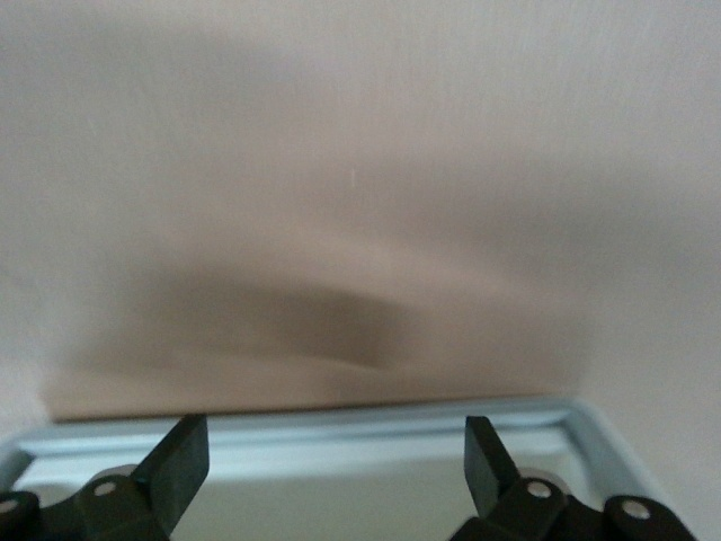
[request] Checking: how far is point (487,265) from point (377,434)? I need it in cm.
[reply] 9
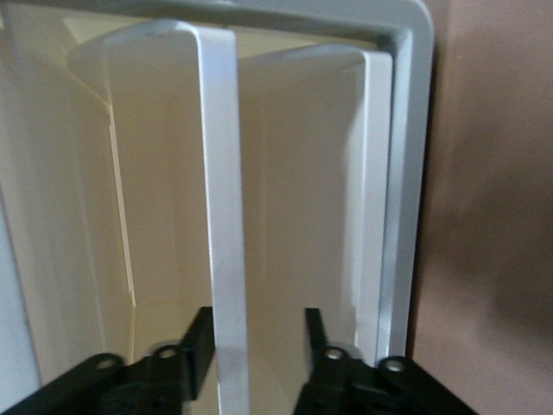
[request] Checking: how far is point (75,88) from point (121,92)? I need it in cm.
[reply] 7
